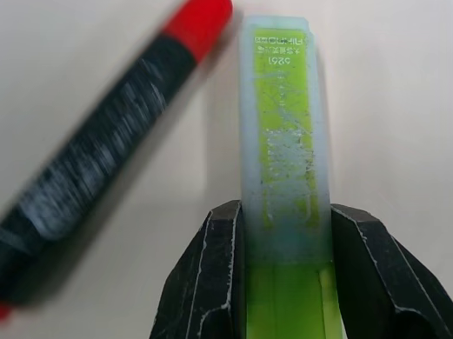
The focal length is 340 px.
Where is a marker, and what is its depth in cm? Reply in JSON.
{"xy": [55, 203], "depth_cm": 8.8}
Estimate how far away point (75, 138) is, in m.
0.093
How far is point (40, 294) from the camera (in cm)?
9.1
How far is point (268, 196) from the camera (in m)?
0.088
